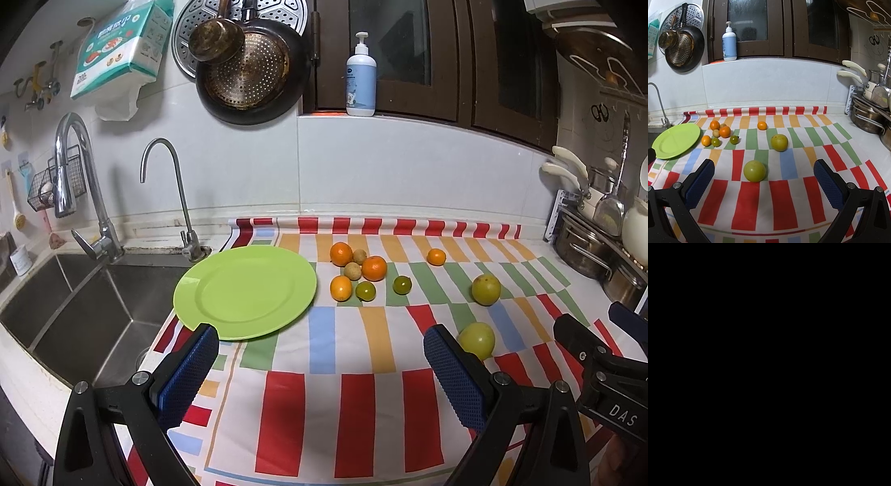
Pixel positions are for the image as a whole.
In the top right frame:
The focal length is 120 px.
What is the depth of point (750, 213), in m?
0.179
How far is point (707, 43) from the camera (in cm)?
44.0
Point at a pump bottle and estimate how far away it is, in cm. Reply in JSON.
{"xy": [729, 42], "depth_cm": 40.3}
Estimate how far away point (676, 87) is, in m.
0.474
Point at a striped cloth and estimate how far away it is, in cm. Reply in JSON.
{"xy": [782, 199], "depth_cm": 20.7}
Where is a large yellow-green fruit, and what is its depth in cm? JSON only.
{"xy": [754, 171], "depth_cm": 23.6}
